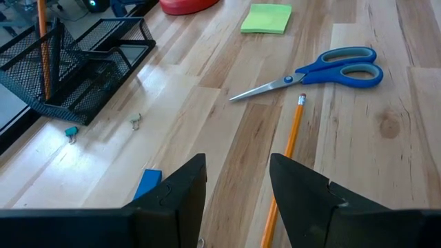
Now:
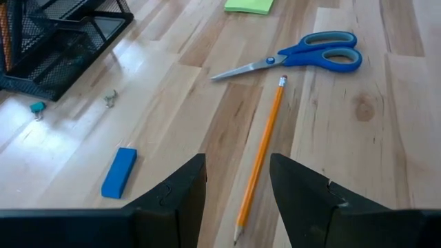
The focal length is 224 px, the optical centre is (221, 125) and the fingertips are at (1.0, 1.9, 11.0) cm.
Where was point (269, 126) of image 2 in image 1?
[290, 145]
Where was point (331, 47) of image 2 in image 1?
[350, 63]
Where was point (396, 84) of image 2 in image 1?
[422, 98]
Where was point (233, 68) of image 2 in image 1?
[252, 88]
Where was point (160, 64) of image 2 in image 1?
[181, 87]
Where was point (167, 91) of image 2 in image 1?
[189, 113]
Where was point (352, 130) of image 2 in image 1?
[377, 148]
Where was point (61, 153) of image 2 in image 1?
[92, 174]
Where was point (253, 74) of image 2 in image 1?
[271, 93]
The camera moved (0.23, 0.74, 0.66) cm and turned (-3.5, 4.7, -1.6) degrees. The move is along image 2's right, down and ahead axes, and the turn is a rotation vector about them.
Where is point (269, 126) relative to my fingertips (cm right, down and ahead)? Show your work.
In image 1: (290, 145)
Lens distortion: small
Corrected for the turn = (290, 145) rotated by (3.5, -4.7, 1.6) degrees = (270, 133)
Parallax in y = 133 - 126 = 7 px, too small to triangulate
Depth: about 23.2 cm
Right of the camera = (x - centre x) * depth / focal length = (269 - 221) * 23.2 / 224 = 5.0 cm
Down from the camera = (y - centre y) * depth / focal length = (126 - 125) * 23.2 / 224 = 0.1 cm
From the fingertips = (right, down, depth) - fingertips = (5.0, 0.1, 23.2) - (1.0, 1.9, 11.0) = (4.0, -1.8, 12.2) cm
Between the fingers? no
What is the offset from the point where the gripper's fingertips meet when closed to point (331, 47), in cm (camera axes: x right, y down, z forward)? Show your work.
In image 1: (350, 63)
Lens distortion: small
Corrected for the turn = (350, 63) rotated by (3.5, -4.7, 1.6) degrees = (330, 54)
Parallax in y = 54 - 47 = 7 px, too small to triangulate
Depth: about 27.8 cm
Right of the camera: about 13.8 cm
Down from the camera: about -9.9 cm
From the fingertips = (right, down, depth) - fingertips = (13.8, -9.9, 27.8) - (1.0, 1.9, 11.0) = (12.8, -11.8, 16.8) cm
Between the fingers? no
